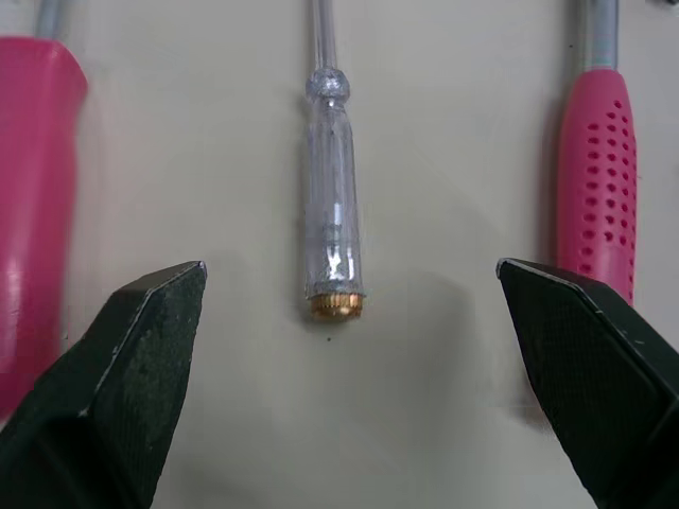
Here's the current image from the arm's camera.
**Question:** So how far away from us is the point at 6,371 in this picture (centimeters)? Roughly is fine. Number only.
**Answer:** 9

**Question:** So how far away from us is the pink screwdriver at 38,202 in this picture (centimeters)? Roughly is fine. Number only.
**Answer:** 10

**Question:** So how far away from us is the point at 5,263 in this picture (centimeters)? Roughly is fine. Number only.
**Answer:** 9

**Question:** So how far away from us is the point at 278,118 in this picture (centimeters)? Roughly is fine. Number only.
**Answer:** 12

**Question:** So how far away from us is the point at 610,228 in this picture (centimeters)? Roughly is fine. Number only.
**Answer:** 11

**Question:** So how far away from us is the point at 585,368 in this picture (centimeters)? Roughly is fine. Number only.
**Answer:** 7

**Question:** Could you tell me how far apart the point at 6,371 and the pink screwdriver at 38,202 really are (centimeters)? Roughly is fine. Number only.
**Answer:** 4

